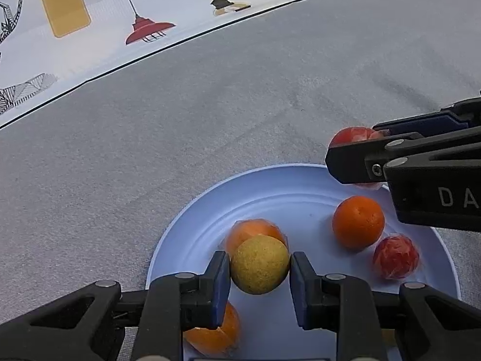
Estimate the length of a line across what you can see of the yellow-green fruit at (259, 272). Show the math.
Actual size ~ 2.4 cm
Opposite edges: (259, 235), (259, 294)
Size in the image = 294 - 235 = 59 px
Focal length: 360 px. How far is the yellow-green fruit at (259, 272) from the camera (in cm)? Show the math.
Depth = focal length * actual size / size in the image = 360 * 2.4 / 59 = 14.6 cm
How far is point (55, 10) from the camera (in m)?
0.436
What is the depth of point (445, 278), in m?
0.219
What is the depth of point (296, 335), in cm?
21.1
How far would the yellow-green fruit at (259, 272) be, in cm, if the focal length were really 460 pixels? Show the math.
Depth = focal length * actual size / size in the image = 460 * 2.4 / 59 = 18.7 cm
